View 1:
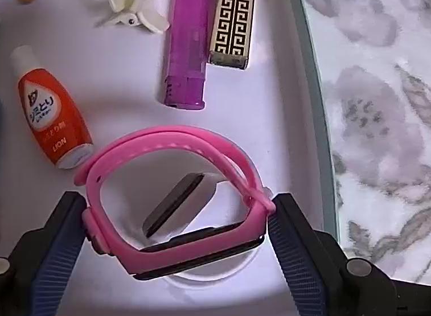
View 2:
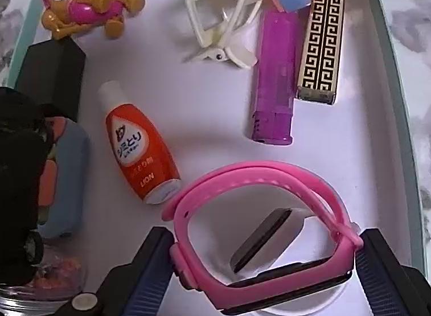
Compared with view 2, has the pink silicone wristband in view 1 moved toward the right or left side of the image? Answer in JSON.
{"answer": "left"}
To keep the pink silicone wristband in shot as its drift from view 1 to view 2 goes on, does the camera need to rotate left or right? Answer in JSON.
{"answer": "right"}
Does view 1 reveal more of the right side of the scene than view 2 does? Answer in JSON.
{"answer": "yes"}
